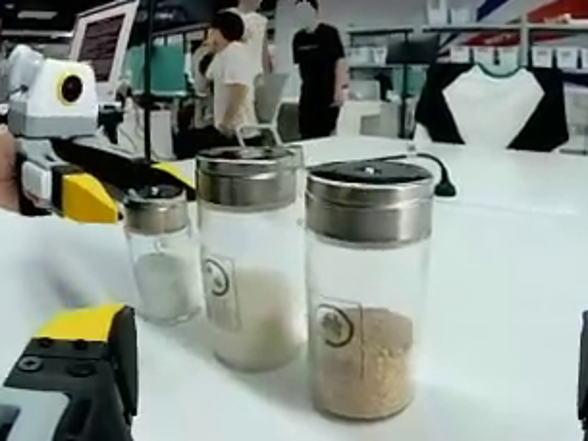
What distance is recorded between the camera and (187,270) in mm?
267

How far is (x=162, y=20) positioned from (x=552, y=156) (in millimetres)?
1957

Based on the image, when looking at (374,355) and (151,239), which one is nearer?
(374,355)

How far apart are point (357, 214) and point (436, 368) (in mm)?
129

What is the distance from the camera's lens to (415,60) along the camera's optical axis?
141.99 inches

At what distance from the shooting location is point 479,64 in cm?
110.4

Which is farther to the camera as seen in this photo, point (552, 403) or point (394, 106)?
point (394, 106)

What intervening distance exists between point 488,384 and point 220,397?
14.3 cm

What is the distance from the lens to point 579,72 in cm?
354.5

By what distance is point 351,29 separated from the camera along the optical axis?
527.4 centimetres

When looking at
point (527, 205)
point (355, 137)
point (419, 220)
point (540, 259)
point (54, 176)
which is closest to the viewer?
point (419, 220)

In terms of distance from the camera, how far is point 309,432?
0.589 ft

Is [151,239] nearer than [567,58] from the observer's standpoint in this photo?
Yes

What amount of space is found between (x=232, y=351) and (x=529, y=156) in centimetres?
93.5

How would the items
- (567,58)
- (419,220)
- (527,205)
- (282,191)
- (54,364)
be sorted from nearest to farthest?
(54,364) < (419,220) < (282,191) < (527,205) < (567,58)

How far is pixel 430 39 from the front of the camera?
347.8 cm

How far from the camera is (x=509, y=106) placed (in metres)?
1.033

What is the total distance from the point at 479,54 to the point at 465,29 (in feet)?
1.234

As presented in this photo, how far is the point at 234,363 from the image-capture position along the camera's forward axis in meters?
0.228

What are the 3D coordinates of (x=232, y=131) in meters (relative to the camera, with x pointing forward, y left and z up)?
(2.296, 0.361, 0.498)

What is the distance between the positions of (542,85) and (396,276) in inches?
44.12

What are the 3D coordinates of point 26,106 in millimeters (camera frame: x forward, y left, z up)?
(259, 212, 72)

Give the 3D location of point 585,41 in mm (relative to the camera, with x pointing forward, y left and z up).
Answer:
(3433, -3304, 1913)
